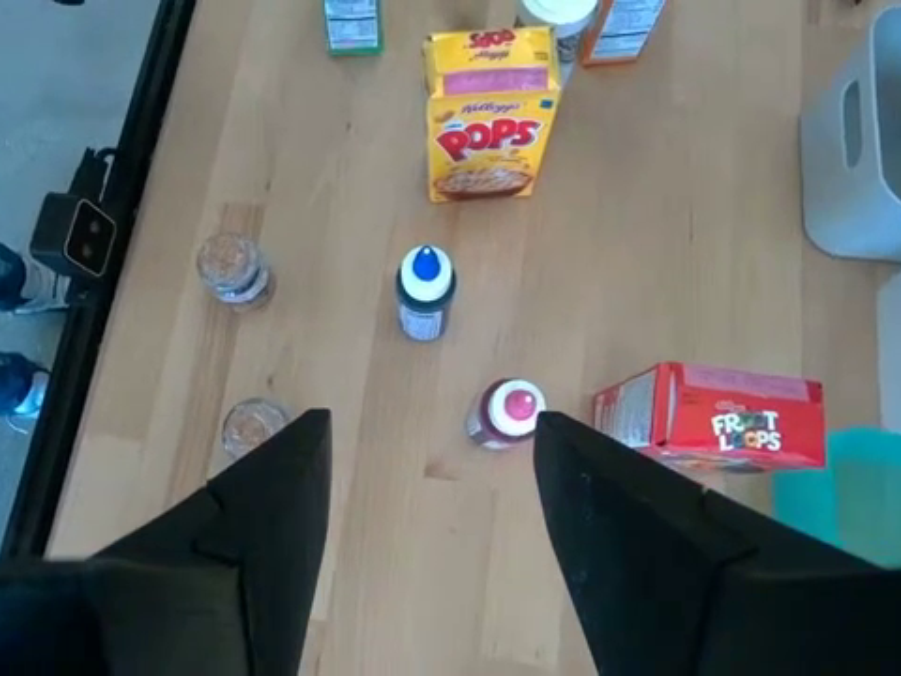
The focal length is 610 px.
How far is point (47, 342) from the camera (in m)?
1.345
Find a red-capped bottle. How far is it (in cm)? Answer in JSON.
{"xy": [509, 412], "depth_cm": 30.3}
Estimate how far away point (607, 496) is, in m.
0.078
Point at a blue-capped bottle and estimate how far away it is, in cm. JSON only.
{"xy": [425, 291], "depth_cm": 32.5}
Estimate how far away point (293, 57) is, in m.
0.476
